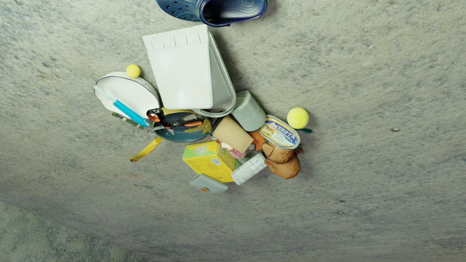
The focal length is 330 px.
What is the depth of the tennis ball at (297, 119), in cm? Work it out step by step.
Edge pixels: (286, 118), (309, 118)
Physical size parallel to the image plane ≈ 6.9 cm
Size in the image = 309 - 286 = 23 px
Distance = focal length * physical size / size in the image = 330 * 6.9 / 23 = 99.0 cm
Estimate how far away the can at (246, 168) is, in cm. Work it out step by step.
Edge pixels: (233, 180), (265, 158)
Physical size parallel to the image plane ≈ 14.7 cm
Size in the image = sqrt((265 - 233)^2 + (180 - 158)^2) = 39 px
Distance = focal length * physical size / size in the image = 330 * 14.7 / 39 = 124.4 cm
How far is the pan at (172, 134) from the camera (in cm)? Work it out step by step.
Edge pixels: (129, 157), (210, 130)
Physical size parallel to the image plane ≈ 29.6 cm
Size in the image = sqrt((210 - 129)^2 + (157 - 130)^2) = 85 px
Distance = focal length * physical size / size in the image = 330 * 29.6 / 85 = 114.9 cm
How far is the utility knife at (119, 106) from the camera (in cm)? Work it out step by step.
Edge pixels: (93, 87), (148, 126)
Physical size parallel to the image plane ≈ 21.3 cm
Size in the image = sqrt((148 - 93)^2 + (126 - 87)^2) = 67 px
Distance = focal length * physical size / size in the image = 330 * 21.3 / 67 = 104.9 cm
